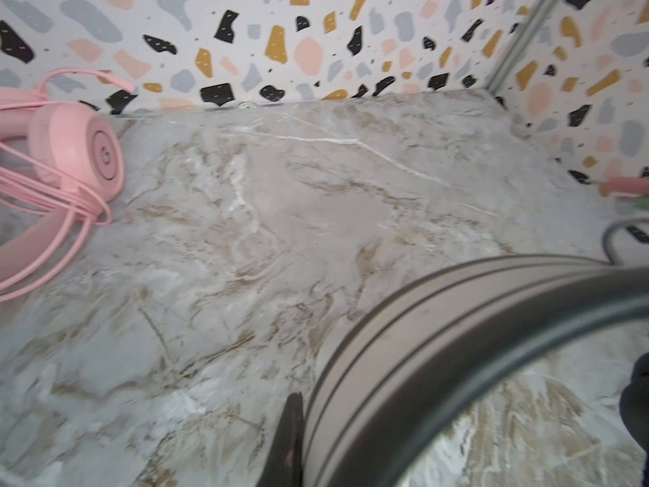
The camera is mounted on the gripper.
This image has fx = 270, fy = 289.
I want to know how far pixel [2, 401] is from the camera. Approx. 8.8 inches.
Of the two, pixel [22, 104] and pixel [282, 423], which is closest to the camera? Pixel [282, 423].
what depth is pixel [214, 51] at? Approx. 17.5 inches.
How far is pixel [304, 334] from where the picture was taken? Approx. 11.9 inches.
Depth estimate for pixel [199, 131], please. Approx. 17.3 inches.
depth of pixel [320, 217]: Approx. 15.5 inches.
